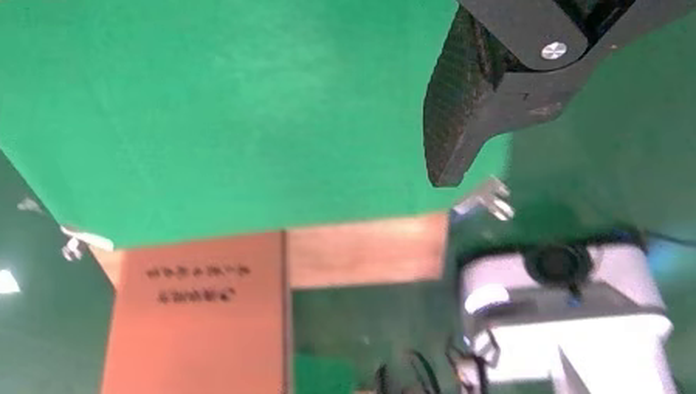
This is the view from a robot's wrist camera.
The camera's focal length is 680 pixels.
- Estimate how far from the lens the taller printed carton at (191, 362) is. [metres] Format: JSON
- {"estimate_m": 1.35}
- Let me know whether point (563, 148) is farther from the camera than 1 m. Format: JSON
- {"estimate": true}
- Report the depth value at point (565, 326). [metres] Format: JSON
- {"estimate_m": 2.01}
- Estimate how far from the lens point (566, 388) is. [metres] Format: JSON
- {"estimate_m": 2.05}
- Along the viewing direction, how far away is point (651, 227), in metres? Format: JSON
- {"estimate_m": 2.15}
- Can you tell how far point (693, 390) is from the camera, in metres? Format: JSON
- {"estimate_m": 3.24}
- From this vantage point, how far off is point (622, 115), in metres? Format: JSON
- {"estimate_m": 1.76}
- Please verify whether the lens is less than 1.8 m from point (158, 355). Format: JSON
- {"estimate": true}
